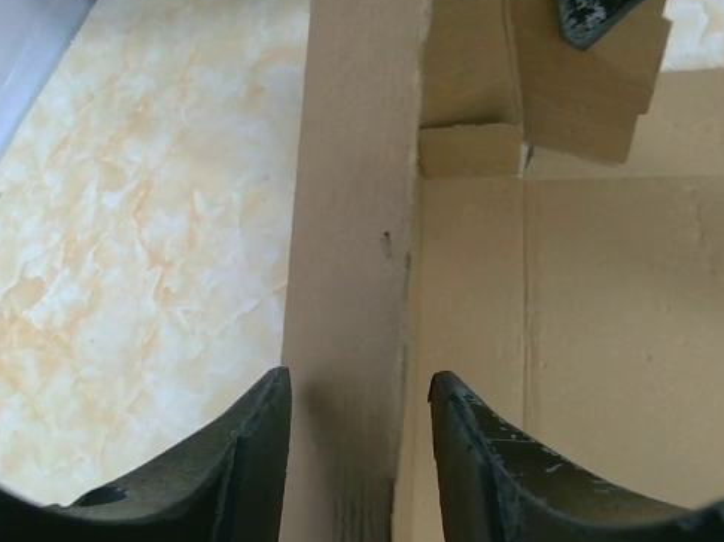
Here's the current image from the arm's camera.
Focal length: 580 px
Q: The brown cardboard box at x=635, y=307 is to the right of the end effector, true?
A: yep
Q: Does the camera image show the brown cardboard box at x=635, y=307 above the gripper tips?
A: yep
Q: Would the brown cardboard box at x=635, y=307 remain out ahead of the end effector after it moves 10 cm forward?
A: yep
